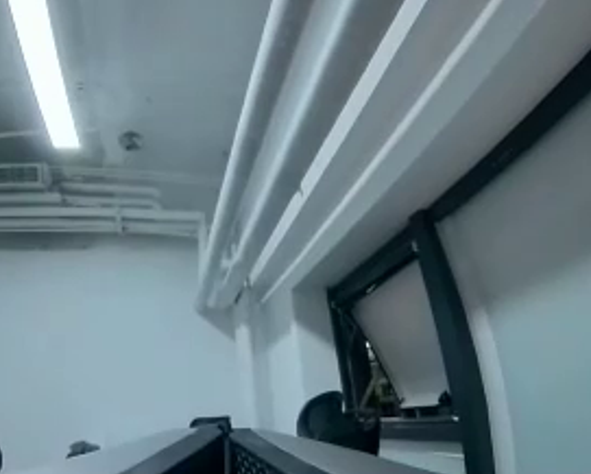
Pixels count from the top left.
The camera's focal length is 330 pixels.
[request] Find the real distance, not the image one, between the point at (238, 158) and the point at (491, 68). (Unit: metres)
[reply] 0.89 metres
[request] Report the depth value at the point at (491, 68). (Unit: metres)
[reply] 0.82 metres
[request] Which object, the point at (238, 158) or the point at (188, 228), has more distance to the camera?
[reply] the point at (188, 228)
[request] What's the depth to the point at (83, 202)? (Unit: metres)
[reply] 2.49 metres
